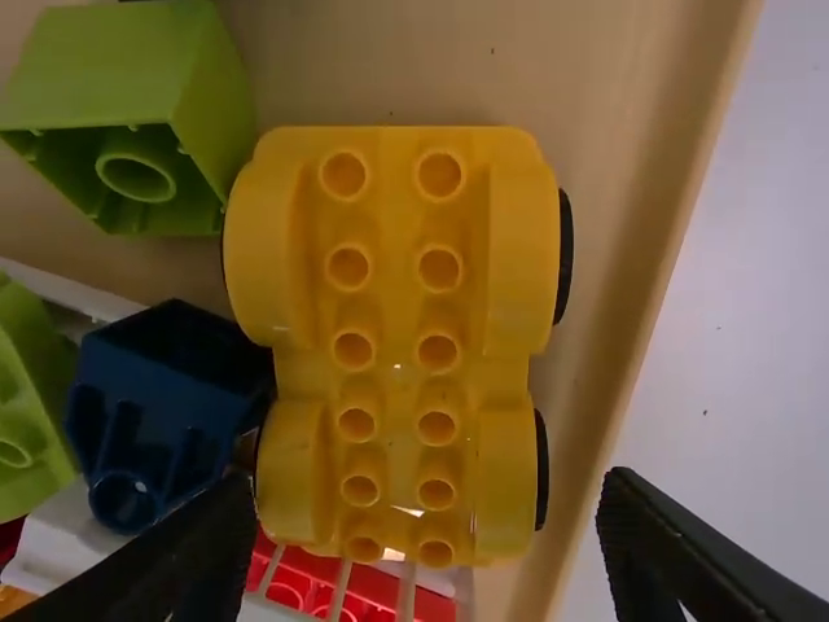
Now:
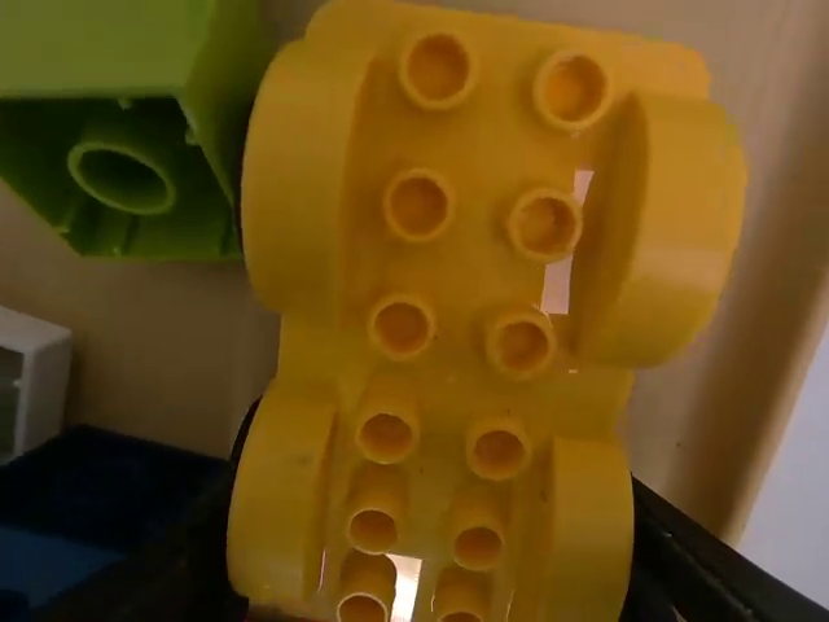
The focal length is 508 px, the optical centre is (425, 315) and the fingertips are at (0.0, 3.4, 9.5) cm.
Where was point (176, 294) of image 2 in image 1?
[184, 263]
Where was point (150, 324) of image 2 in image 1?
[167, 287]
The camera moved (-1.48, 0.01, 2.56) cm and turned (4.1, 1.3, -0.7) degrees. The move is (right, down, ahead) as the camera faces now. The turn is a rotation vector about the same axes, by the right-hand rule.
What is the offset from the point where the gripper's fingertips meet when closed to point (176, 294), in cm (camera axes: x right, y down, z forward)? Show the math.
Match in image 1: (184, 263)
Lens distortion: small
With the camera's turn undone = (184, 263) rotated by (-4.1, -1.3, 0.7) degrees = (171, 296)
Parallax in x = 171 − 176 = -5 px, too small to triangulate
Depth by eye ≈ 9.4 cm
Right of the camera = (x − centre x) × depth ÷ focal length = (176 − 425) × 9.4 ÷ 508 = -4.6 cm
Down from the camera = (y − centre y) × depth ÷ focal length = (294 − 315) × 9.4 ÷ 508 = -0.4 cm
From the fingertips = (right, down, depth) − fingertips = (-4.6, -0.4, 9.4) − (0.0, 3.4, 9.5) = (-4.6, -3.8, -0.1) cm
Would closing now pinch that exact spot? no
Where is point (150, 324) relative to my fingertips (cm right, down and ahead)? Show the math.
Match in image 1: (167, 287)
Lens distortion: small
With the camera's turn undone = (167, 287) rotated by (-4.1, -1.3, 0.7) degrees = (153, 320)
Parallax in y = 320 − 324 = -4 px, too small to triangulate
Depth by eye ≈ 9.6 cm
Right of the camera = (x − centre x) × depth ÷ focal length = (150 − 425) × 9.6 ÷ 508 = -5.2 cm
Down from the camera = (y − centre y) × depth ÷ focal length = (324 − 315) × 9.6 ÷ 508 = 0.2 cm
From the fingertips = (right, down, depth) − fingertips = (-5.2, 0.2, 9.6) − (0.0, 3.4, 9.5) = (-5.2, -3.2, 0.1) cm
Would closing now pinch that exact spot? no
